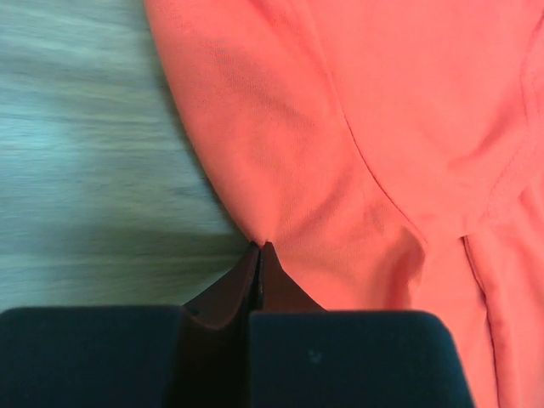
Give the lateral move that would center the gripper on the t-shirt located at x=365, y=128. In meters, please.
Roughly 0.051 meters to the right for the t-shirt located at x=365, y=128.
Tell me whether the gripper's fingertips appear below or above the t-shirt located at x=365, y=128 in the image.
In the image, the gripper's fingertips are below the t-shirt located at x=365, y=128.
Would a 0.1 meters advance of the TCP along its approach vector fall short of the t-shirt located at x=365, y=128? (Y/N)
N
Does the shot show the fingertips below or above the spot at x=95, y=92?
The fingertips appear below the spot at x=95, y=92 in the shot.
